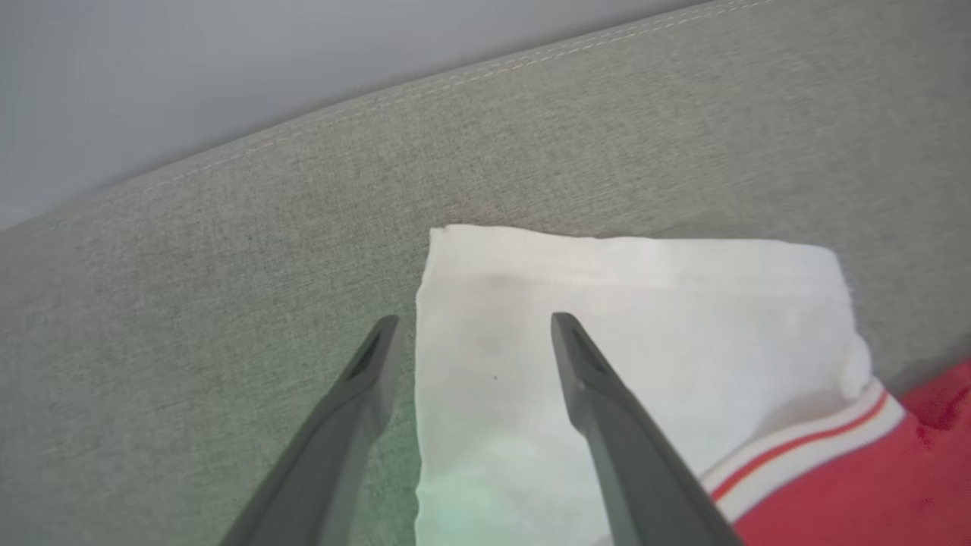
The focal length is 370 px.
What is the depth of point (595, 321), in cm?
14.0
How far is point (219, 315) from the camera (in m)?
0.14
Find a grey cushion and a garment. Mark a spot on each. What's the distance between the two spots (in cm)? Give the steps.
Grey cushion: pixel (743, 118), depth ≈ 16.1 cm
Garment: pixel (716, 317), depth ≈ 14.1 cm
Difference in the image plane ≈ 8.8 cm
Depth difference = 16.1 - 14.1 = 2.0 cm
Total distance = √(difference in the image plane² + depth difference²) = √(8.8² + 2.0²) = 9.0 cm
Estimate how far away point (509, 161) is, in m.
0.16
